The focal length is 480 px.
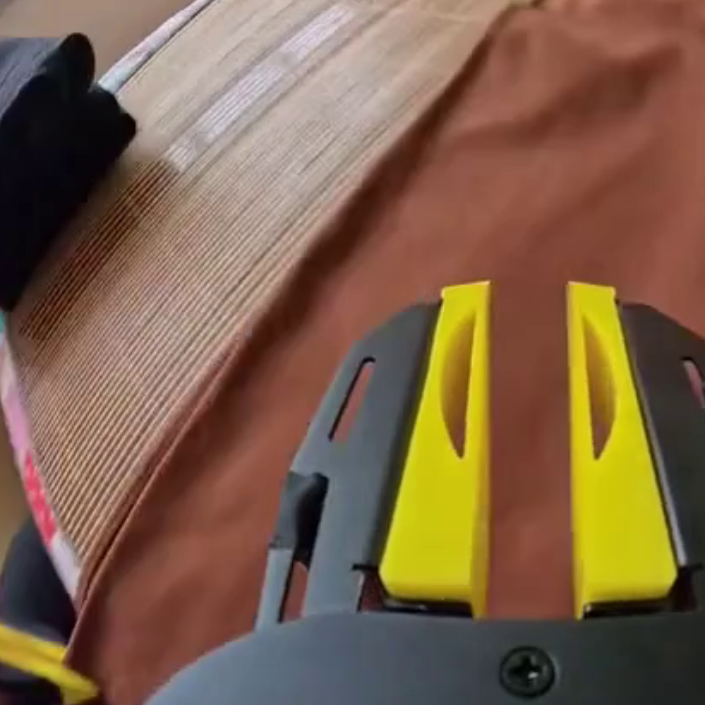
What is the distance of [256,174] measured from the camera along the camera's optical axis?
0.42 meters

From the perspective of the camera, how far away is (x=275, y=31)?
1.845 ft

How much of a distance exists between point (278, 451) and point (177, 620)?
0.12 meters

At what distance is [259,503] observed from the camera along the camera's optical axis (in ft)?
0.93

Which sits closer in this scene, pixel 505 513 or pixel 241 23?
pixel 505 513

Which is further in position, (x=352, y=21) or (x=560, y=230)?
(x=352, y=21)

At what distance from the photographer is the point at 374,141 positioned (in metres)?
0.37

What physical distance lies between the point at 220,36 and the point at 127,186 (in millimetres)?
290

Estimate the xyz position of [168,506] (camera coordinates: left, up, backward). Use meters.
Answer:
(0.124, -0.099, -0.311)

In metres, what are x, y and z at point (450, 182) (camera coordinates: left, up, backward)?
(-0.060, 0.112, -0.301)

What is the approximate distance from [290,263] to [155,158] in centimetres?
30.6

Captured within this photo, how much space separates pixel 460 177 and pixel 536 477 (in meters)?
0.20

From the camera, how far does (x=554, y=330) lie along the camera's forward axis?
0.748ft

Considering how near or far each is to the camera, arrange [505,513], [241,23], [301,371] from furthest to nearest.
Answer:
1. [241,23]
2. [301,371]
3. [505,513]

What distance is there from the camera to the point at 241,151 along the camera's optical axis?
0.45 m

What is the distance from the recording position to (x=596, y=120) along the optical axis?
0.26 meters

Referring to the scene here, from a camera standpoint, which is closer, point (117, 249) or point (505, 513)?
point (505, 513)

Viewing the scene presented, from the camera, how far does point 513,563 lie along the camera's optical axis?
0.20 m

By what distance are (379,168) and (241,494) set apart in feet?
0.76

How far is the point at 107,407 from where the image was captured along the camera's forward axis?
0.39 metres

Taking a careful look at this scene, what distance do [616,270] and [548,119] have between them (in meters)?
0.13

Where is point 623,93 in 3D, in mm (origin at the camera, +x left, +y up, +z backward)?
(-172, 176, -255)

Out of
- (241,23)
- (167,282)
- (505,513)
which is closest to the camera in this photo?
(505,513)
